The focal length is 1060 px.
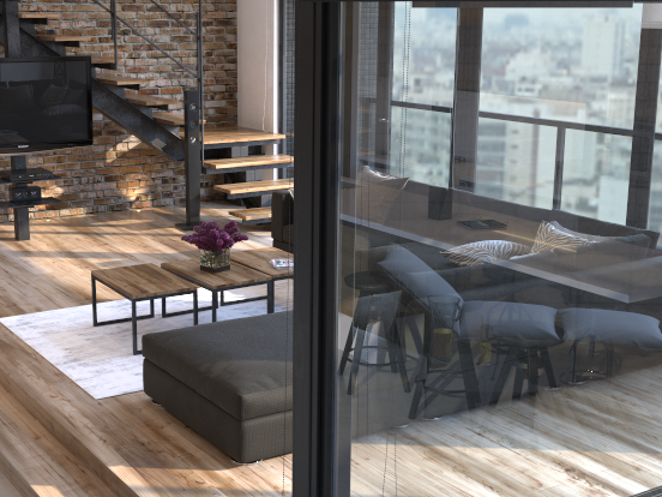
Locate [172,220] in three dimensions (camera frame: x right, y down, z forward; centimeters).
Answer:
(-146, -26, 969)

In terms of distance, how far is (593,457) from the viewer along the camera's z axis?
2.36 metres

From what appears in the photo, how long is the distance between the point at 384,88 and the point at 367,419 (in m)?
0.95

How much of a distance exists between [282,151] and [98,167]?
1738 mm

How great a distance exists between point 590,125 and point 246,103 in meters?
8.40

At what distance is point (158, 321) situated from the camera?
21.6ft

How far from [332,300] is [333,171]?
384mm

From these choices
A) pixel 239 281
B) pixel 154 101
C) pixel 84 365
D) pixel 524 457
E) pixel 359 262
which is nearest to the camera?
pixel 524 457

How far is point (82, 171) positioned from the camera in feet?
32.2

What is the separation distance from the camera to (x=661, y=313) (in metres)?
2.16

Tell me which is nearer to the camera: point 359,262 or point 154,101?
point 359,262

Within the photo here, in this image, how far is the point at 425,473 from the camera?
9.41 feet

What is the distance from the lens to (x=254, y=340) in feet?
16.4

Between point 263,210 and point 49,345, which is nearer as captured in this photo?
point 49,345

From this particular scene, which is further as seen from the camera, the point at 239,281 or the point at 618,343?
the point at 239,281

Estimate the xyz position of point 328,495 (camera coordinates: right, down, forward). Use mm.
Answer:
(-10, 757, 3267)

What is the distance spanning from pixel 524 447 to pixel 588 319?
1.28 ft

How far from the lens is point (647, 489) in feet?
7.36

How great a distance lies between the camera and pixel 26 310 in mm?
6776

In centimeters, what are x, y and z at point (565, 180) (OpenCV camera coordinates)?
(51, -15, 233)

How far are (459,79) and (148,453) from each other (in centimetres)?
269

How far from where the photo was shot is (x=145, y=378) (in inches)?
205

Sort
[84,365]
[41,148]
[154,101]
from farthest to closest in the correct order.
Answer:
[154,101]
[41,148]
[84,365]
